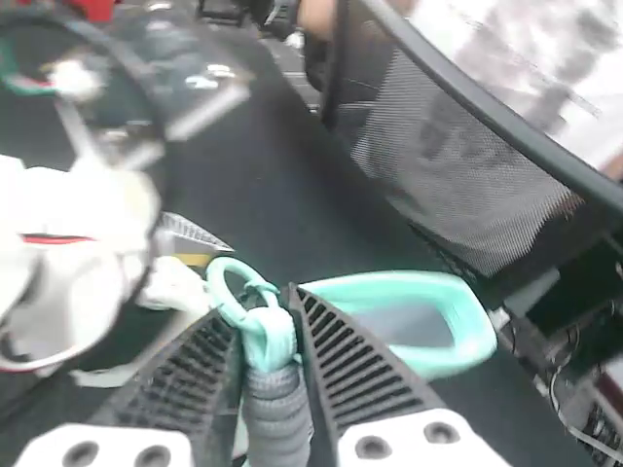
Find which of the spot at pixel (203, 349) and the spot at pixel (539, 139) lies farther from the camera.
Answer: the spot at pixel (539, 139)
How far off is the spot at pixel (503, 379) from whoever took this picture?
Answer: about 45.9 cm
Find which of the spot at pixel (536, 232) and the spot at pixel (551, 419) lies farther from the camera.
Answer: the spot at pixel (536, 232)
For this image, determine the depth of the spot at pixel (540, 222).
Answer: about 51.6 cm
